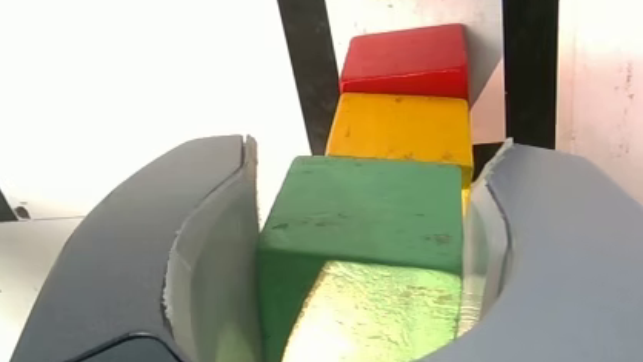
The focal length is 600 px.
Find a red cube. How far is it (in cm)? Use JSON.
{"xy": [420, 60], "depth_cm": 19.7}
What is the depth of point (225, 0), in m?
0.230
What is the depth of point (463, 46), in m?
0.199
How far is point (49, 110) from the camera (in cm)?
28.0
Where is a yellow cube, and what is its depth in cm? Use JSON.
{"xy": [376, 125], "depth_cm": 18.3}
